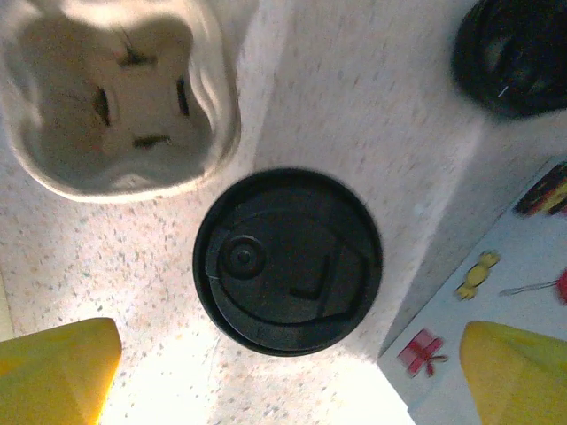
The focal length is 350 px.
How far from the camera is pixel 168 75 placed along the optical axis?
0.197 m

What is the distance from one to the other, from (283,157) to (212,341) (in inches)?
5.65

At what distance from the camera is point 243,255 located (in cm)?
14.8

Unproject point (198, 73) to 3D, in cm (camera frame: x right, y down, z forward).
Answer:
(-4.0, -6.5, 16.1)

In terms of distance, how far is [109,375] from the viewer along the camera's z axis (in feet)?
0.300

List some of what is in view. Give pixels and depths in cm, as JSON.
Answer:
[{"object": "lid", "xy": [288, 261], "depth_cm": 15.0}]

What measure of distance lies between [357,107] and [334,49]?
0.044 meters

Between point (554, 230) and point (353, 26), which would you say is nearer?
point (554, 230)

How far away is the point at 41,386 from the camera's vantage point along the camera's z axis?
0.219 ft

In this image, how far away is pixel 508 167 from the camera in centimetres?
25.9

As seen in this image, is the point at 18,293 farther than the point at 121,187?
Yes

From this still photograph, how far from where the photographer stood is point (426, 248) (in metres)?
0.259

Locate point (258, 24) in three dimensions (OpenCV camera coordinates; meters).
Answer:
(-0.018, -0.130, 0.238)

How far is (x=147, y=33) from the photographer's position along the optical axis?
0.576 feet

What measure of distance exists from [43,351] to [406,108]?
25.0 centimetres

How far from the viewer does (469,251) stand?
26.2cm

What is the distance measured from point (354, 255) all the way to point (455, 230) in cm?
14.9
